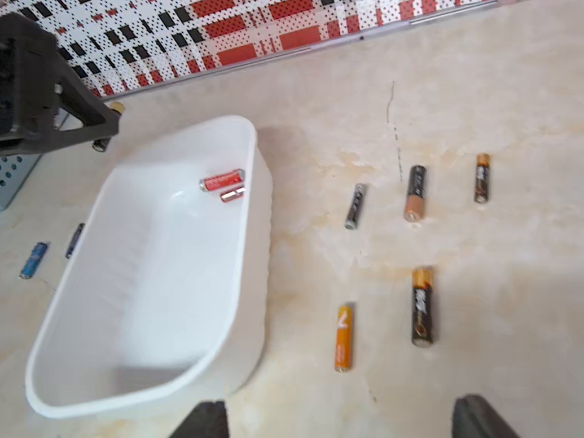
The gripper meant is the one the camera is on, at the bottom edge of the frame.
To grasp the red battery at (232, 179), the jaws have to slide left.
The gripper's remaining advance to be level with the red battery at (232, 179) is 12.1 inches.
The arm's lateral step to align the jaws with the orange battery at (345, 329) is 0.2 inches to the right.
Along the camera's viewing axis, the orange battery at (345, 329) is 10.7 inches out.
